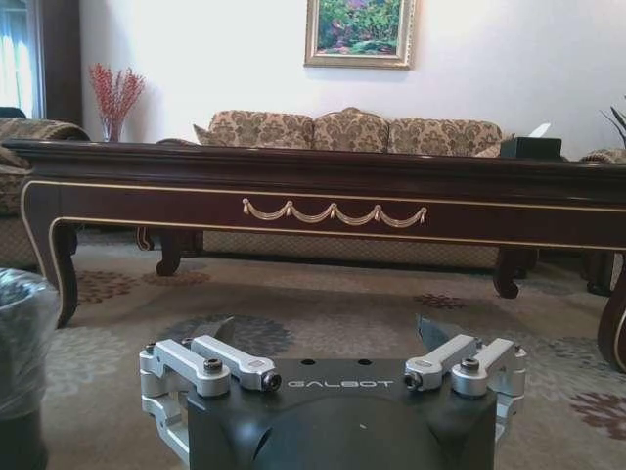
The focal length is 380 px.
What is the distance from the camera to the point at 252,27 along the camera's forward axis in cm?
289.7

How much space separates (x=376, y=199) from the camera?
93.4cm

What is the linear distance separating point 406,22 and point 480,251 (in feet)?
6.008

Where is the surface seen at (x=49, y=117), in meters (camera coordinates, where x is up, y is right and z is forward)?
(0.861, -1.844, 2.704)

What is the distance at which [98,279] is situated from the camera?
1.601m

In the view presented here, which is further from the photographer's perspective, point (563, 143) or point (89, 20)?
point (89, 20)

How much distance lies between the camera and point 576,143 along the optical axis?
278.3cm

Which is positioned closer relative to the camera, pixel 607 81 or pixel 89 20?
pixel 607 81

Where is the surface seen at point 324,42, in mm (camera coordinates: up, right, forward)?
(1468, 120, 2866)

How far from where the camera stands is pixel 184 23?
293.2 cm

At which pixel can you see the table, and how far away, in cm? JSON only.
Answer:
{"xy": [333, 211], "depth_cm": 94.9}

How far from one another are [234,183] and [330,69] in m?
2.274

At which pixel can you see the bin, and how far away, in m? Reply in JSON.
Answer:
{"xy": [20, 333], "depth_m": 0.470}

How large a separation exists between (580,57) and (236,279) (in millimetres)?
2898

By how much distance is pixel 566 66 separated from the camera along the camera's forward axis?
8.990 ft

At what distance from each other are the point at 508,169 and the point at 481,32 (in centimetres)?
245.6

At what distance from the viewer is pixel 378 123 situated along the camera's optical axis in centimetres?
266.9

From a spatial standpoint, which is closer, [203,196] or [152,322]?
[203,196]

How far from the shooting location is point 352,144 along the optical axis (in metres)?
2.573
